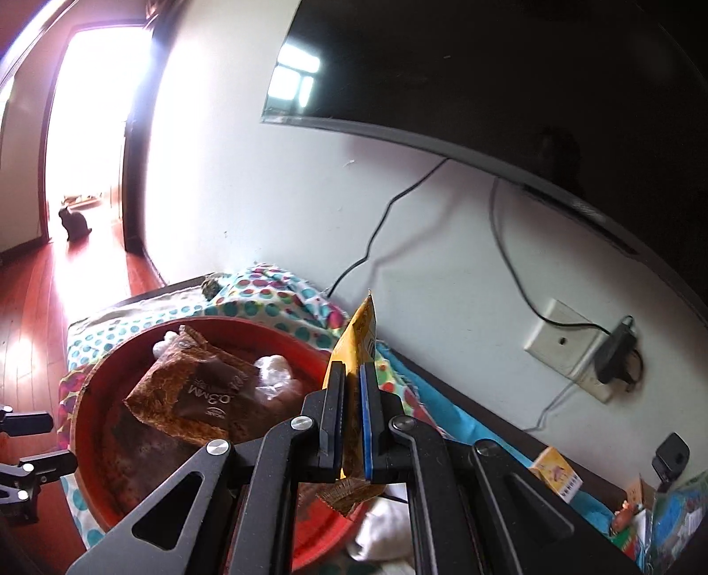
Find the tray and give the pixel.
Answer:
[89, 385]

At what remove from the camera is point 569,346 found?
278mm

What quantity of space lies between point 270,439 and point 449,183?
365 millimetres

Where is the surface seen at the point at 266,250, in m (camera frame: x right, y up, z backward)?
(-0.199, 0.116, -0.595)

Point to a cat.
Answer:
(73, 224)

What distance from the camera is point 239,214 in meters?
0.63

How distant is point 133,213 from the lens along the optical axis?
1430 mm

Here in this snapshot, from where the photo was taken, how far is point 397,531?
0.523 feet

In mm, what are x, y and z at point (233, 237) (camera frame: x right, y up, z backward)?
(-321, 169, -668)

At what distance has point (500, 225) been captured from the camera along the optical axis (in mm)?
309

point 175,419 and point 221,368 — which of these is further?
point 221,368

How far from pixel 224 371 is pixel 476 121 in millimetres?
366

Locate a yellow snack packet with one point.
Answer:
(361,330)

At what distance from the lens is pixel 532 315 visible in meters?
0.31

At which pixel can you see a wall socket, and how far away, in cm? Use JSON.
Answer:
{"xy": [571, 350], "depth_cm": 27.6}

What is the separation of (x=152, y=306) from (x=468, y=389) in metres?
0.72

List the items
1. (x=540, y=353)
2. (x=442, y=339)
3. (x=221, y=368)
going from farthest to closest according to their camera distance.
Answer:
1. (x=442, y=339)
2. (x=540, y=353)
3. (x=221, y=368)

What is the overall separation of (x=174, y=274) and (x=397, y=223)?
1.12 m

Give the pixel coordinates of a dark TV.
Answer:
(487, 67)

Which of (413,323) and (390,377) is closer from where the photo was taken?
(390,377)

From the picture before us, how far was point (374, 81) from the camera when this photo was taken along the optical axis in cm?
24.4

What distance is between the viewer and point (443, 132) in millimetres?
227
